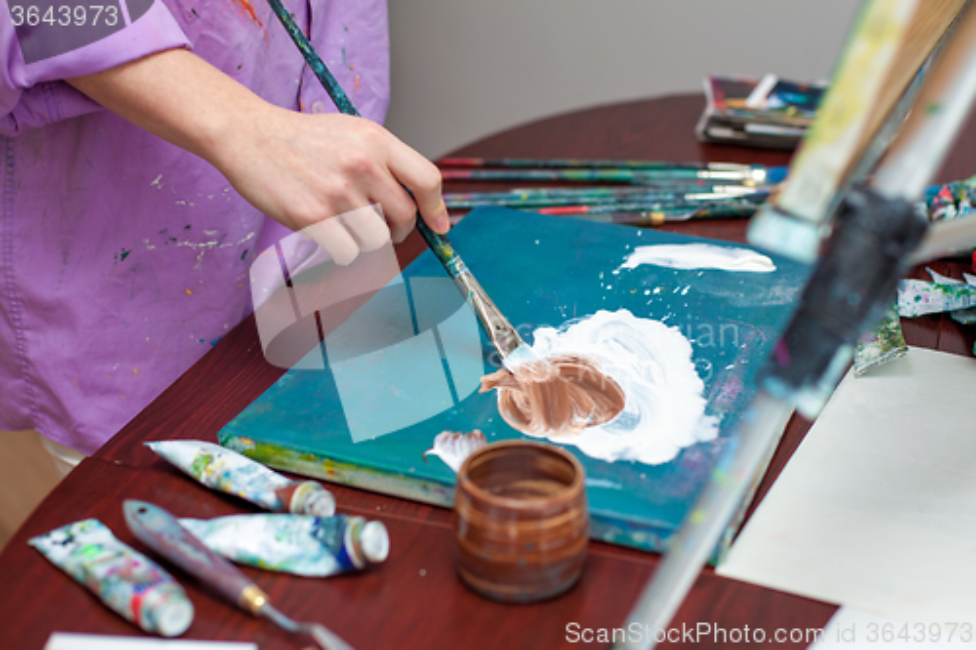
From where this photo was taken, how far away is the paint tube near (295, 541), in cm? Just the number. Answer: 61.7
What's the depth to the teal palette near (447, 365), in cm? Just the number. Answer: 74.8
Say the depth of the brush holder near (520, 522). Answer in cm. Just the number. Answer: 56.1
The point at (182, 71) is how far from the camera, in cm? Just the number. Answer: 72.9
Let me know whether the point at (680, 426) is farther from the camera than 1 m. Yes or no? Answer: No
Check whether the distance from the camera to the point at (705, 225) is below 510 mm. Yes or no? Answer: No
